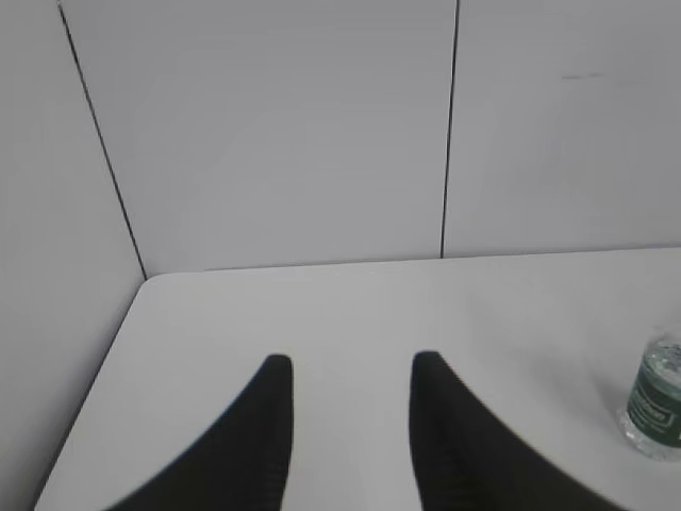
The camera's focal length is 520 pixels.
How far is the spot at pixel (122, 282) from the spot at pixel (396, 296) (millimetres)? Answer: Approx. 330 millimetres
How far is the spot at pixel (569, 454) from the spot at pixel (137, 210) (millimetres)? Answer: Approx. 536 millimetres
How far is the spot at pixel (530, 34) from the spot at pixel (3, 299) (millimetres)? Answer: Approx. 565 millimetres
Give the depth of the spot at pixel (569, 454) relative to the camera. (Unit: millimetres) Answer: Approx. 456 millimetres
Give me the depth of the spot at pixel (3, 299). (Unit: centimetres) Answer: Approx. 43.5 centimetres
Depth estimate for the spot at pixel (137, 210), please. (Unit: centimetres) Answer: Approx. 65.0 centimetres
